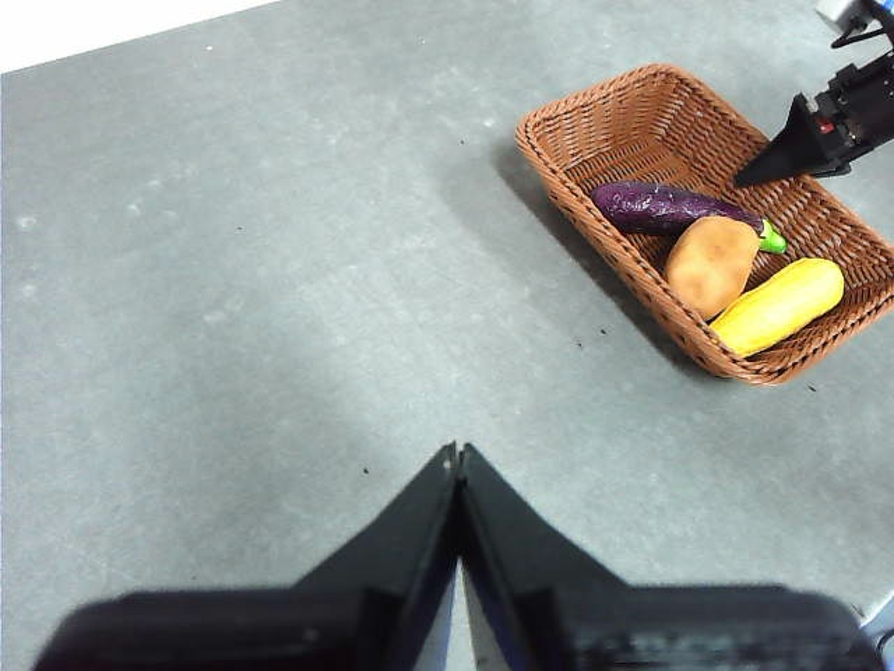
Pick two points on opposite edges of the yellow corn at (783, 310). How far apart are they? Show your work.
Physical size ≈ 4.4 cm
Opposite edges: (764, 281), (797, 331)
Size in the image = √((797 − 764)² + (331 − 281)²) = 60 px
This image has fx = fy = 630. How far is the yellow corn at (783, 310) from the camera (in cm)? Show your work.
Distance from the camera = focal length × physical size ÷ size in the image = 630 × 4.4 ÷ 60 = 46.2 cm
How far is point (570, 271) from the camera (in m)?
0.535
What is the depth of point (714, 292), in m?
0.470
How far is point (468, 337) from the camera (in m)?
0.492
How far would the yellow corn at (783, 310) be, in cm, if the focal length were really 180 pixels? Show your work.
Distance from the camera = focal length × physical size ÷ size in the image = 180 × 4.4 ÷ 60 = 13.2 cm
